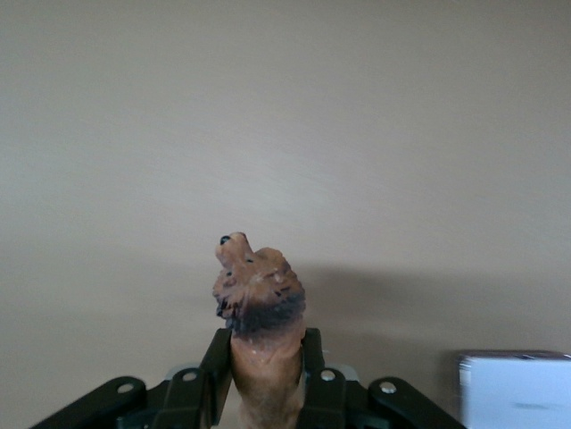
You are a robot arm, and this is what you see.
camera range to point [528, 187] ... 22.9 cm
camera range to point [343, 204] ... 23.8 cm
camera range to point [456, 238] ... 23.1 cm
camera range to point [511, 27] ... 23.3 cm
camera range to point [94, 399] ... 10.2 cm
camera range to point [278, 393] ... 13.6 cm
